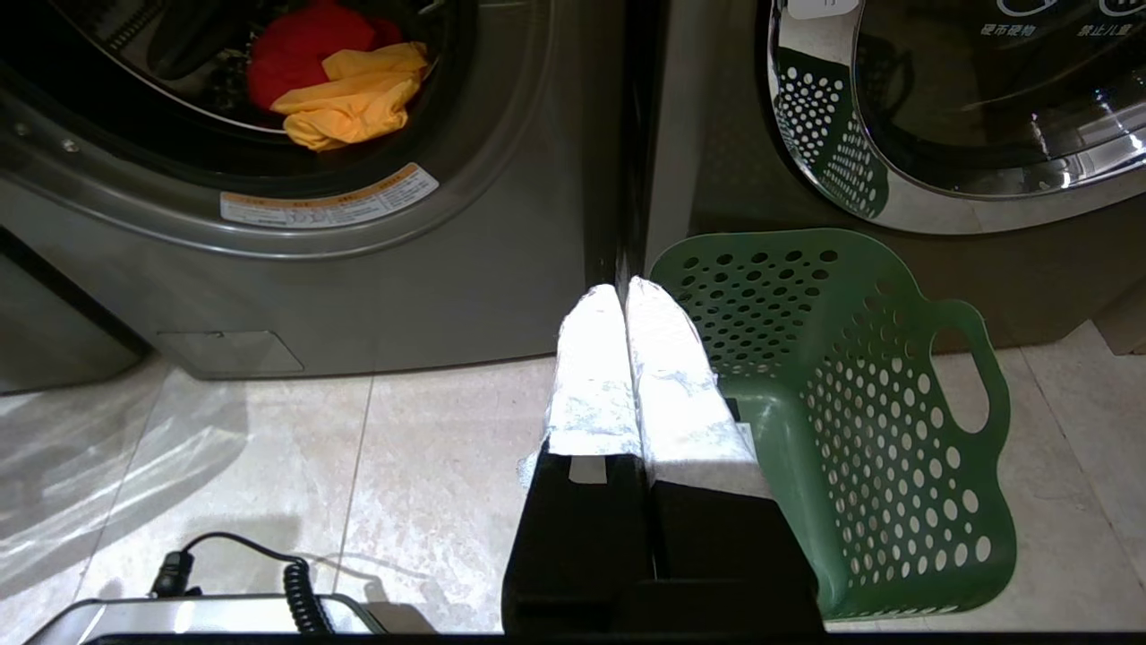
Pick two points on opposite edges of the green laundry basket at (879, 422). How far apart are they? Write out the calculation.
Real size ≈ 38.0 cm
Endpoints: (782, 232), (974, 607)
Size in pixels = √((974 - 782)² + (607 - 232)²) = 421 px
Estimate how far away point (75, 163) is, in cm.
56.8
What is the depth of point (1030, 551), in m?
0.730
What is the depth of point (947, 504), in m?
0.534
